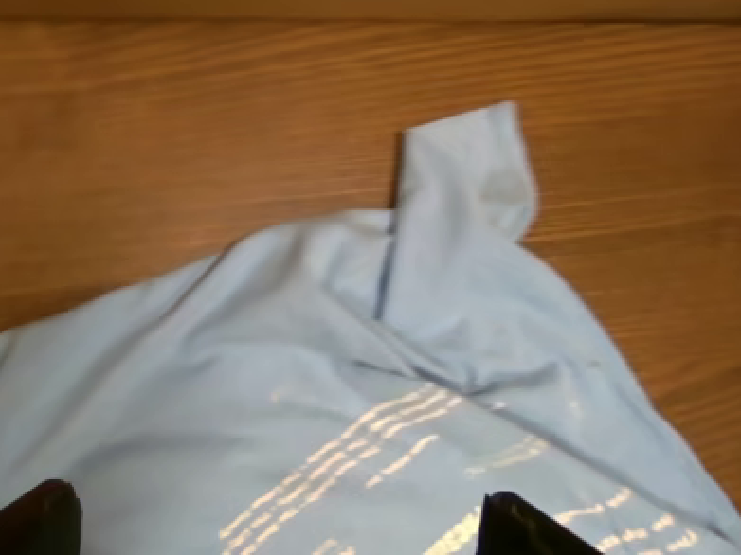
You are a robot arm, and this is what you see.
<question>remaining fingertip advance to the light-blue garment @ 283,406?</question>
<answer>Around 234 millimeters forward.</answer>
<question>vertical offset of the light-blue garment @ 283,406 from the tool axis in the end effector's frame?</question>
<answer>Shift 152 millimeters down.</answer>
